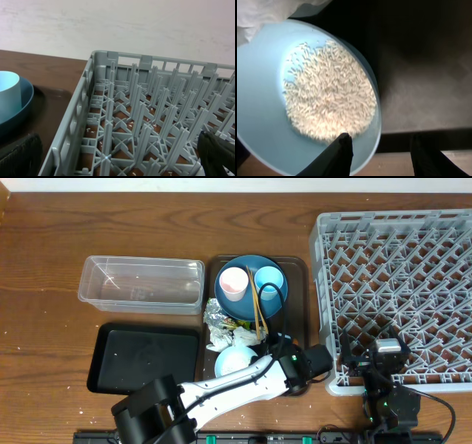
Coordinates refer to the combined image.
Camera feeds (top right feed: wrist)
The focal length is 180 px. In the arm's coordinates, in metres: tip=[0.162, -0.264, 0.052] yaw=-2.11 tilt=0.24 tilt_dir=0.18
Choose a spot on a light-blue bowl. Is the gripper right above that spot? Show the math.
Light-blue bowl: pixel (252, 101)
Where the gripper would land: (389, 99)
Offset right in the image: about -0.110 m
Offset up in the image: about 0.002 m
Image right, in the arm's axes = (cos(yaw), sin(yaw)) = (cos(-2.11), sin(-2.11)) = (-0.513, -0.858)
Image up, in the arm's axes = (-sin(yaw), cos(yaw)) = (0.858, -0.513)
Move = offset right * image right + offset up * image up = -0.110 * (-0.513, -0.858) + 0.002 * (0.858, -0.513) = (0.058, 0.093) m
Goal = tip + move = (0.162, -0.264) + (0.058, 0.093) = (0.220, -0.171) m
Length of the move = sqrt(0.058^2 + 0.093^2) = 0.110 m
Lined up (within 0.02 m)? 0.110 >= 0.02, so no
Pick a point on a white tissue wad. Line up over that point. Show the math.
White tissue wad: pixel (257, 2)
Where the gripper would land: (389, 99)
Offset right in the image: about -0.063 m
Offset up in the image: about 0.072 m
Image right, in the arm's axes = (cos(yaw), sin(yaw)) = (cos(-2.11), sin(-2.11)) = (-0.513, -0.858)
Image up, in the arm's axes = (-sin(yaw), cos(yaw)) = (0.858, -0.513)
Move = offset right * image right + offset up * image up = -0.063 * (-0.513, -0.858) + 0.072 * (0.858, -0.513) = (0.094, 0.017) m
Goal = tip + move = (0.162, -0.264) + (0.094, 0.017) = (0.256, -0.247) m
Length of the move = sqrt(0.094^2 + 0.017^2) = 0.096 m
Lined up already (within 0.02 m)? 0.096 >= 0.02, so no
